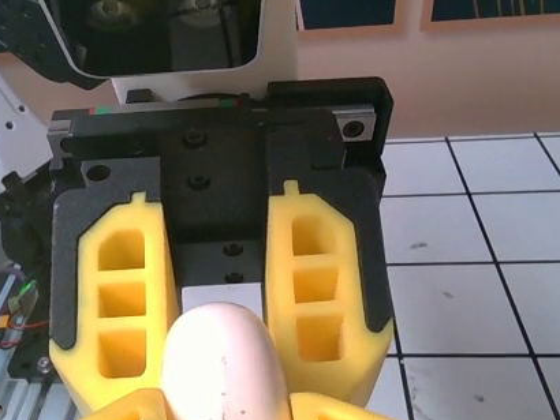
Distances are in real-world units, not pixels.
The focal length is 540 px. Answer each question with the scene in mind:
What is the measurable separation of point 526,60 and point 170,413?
716 mm

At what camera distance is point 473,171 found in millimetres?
616

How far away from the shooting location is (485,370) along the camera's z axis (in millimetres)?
427

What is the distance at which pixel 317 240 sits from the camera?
12.9cm

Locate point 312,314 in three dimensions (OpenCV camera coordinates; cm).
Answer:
(0.7, 2.2, 11.6)

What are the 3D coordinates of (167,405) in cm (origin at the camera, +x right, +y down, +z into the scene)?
(-1.8, 3.1, 8.2)

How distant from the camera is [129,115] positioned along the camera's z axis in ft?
0.464

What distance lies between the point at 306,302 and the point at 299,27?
58.7 cm

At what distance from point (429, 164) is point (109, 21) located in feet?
1.852

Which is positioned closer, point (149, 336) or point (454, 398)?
point (149, 336)

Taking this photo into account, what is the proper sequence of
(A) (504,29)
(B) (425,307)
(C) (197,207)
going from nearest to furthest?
1. (C) (197,207)
2. (B) (425,307)
3. (A) (504,29)

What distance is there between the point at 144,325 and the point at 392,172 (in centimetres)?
53.5

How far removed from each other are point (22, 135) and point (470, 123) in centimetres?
56.4

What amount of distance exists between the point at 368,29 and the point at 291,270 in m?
0.596

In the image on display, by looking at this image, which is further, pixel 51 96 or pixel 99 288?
pixel 51 96

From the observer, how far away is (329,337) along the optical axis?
119mm

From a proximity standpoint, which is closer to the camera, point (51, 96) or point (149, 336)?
point (149, 336)

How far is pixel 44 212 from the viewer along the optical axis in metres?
0.385

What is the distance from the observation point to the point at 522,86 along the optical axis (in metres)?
0.710

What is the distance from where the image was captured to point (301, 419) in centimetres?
7.8

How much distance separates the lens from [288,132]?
0.140 meters

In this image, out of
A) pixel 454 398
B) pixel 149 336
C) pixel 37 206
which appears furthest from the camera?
pixel 454 398

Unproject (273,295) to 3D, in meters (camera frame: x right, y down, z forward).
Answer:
(-0.002, 0.019, 0.119)
